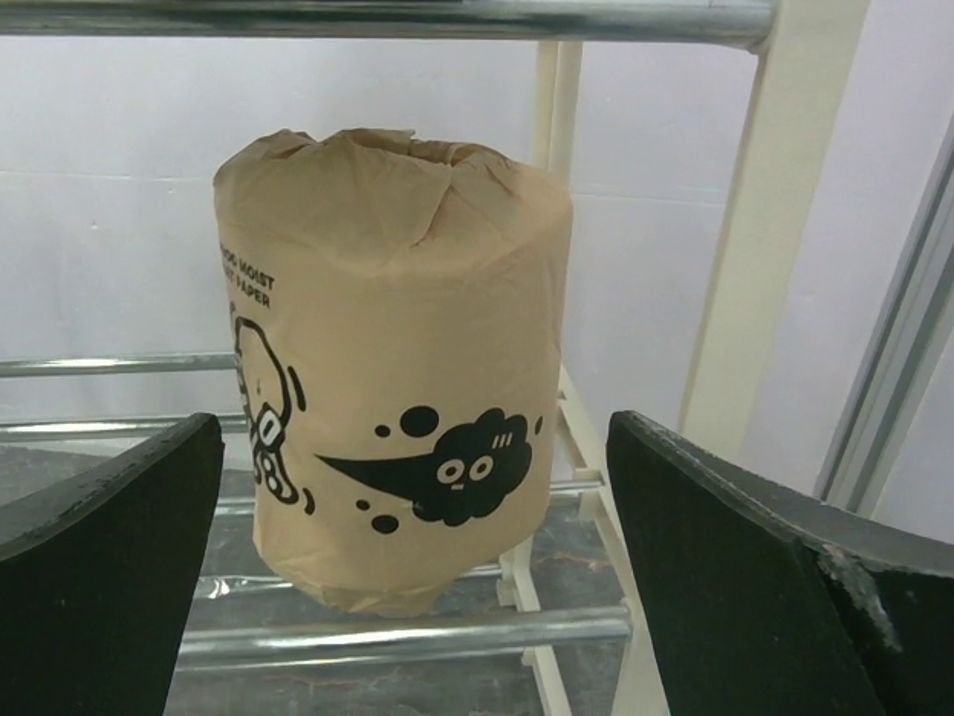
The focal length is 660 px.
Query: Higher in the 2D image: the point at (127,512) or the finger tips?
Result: the finger tips
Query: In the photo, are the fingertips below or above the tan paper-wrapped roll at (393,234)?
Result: below
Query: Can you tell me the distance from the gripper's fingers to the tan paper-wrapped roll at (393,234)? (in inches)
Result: 1.7in
